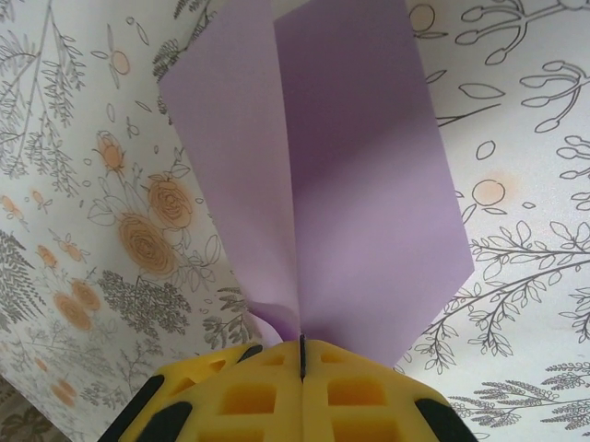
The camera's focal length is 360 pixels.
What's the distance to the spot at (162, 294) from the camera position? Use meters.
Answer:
0.221 m
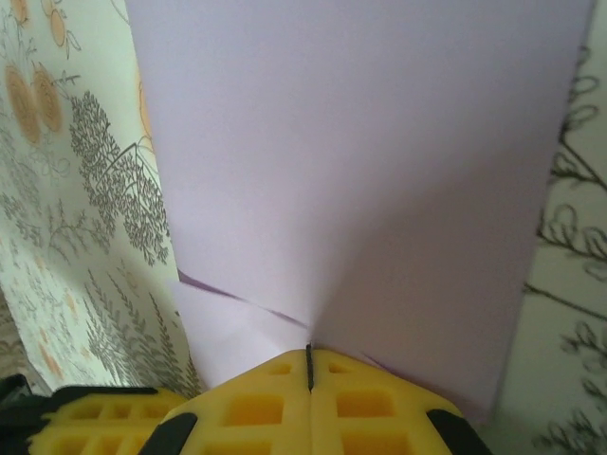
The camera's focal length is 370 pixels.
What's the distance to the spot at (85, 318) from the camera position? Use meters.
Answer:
0.239 m
